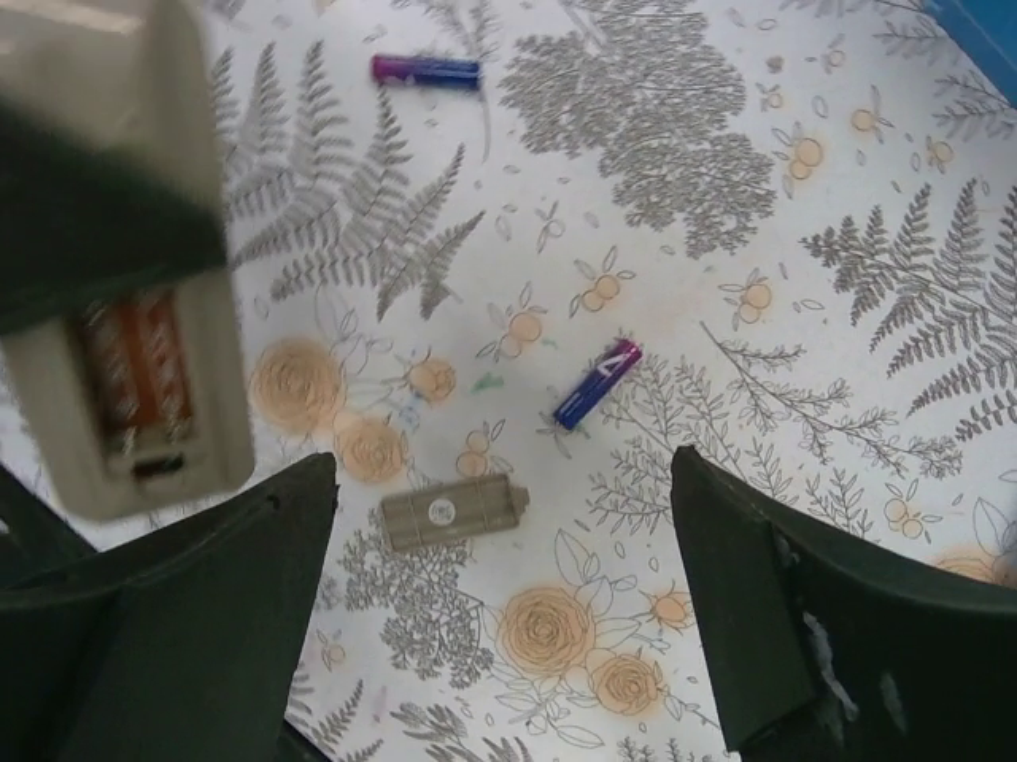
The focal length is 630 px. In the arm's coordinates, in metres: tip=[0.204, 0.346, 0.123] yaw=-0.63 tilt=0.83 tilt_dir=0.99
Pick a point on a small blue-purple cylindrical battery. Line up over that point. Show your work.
Small blue-purple cylindrical battery: at (612, 365)
Where the gripper would land: (521, 422)
Gap right in the picture ≈ 0.037 m
Gap up in the picture ≈ 0.023 m
Picture right, in the arm's axes = (cos(yaw), sin(yaw)) = (cos(-0.63), sin(-0.63)) = (0.808, -0.589)
Picture up, in the arm's axes = (-sin(yaw), cos(yaw)) = (0.589, 0.808)
Move = gap right × picture right + gap up × picture up = 0.037 × (0.808, -0.589) + 0.023 × (0.589, 0.808) = (0.043, -0.003) m
Goal = tip + move = (0.204, 0.346) + (0.043, -0.003) = (0.247, 0.343) m
Length of the move = √(0.043² + (-0.003)²) = 0.043 m
Lined up before the move (within 0.02 m)? 0.043 ≥ 0.02, so no
